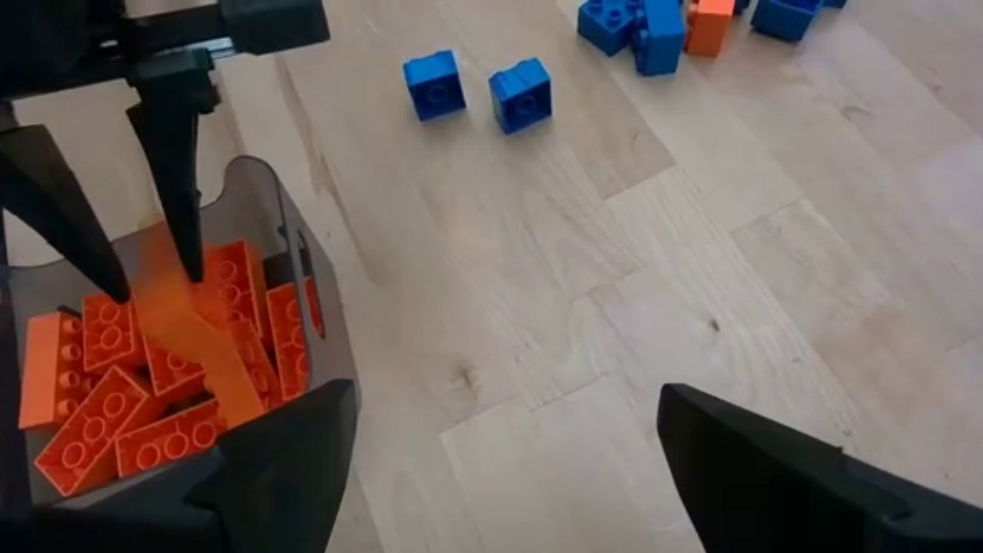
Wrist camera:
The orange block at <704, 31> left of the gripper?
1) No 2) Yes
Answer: 1) No
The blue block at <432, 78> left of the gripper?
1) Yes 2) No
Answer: 1) Yes
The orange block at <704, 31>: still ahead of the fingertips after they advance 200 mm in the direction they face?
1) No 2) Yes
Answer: 2) Yes
